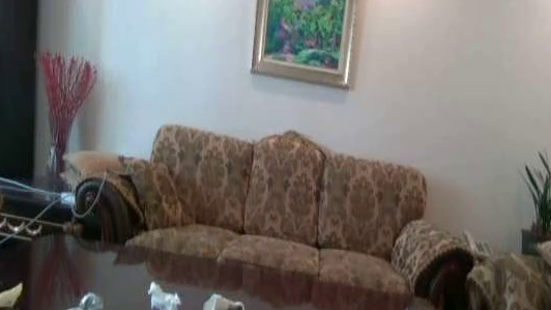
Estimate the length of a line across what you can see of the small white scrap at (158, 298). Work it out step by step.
Real size ≈ 9.5 cm
Endpoints: (148, 293), (177, 307)
Size in the image = √((177 - 148)² + (307 - 293)²) = 32 px
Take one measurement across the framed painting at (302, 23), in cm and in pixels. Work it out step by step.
Real size ≈ 78.5 cm
Endpoints: (256, 20), (354, 28)
Size in the image = √((354 - 256)² + (28 - 20)²) = 98 px
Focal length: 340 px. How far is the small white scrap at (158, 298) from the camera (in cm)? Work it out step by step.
Depth = focal length × real size / size in the image = 340 × 9.5 / 32 = 100.9 cm
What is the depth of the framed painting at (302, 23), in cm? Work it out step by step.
Depth = focal length × real size / size in the image = 340 × 78.5 / 98 = 272.3 cm
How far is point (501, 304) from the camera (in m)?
1.554
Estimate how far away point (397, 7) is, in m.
2.669
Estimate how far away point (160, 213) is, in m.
2.082
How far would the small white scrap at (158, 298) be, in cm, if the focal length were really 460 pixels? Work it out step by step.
Depth = focal length × real size / size in the image = 460 × 9.5 / 32 = 136.6 cm
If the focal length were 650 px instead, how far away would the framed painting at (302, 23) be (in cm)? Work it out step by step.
Depth = focal length × real size / size in the image = 650 × 78.5 / 98 = 520.7 cm
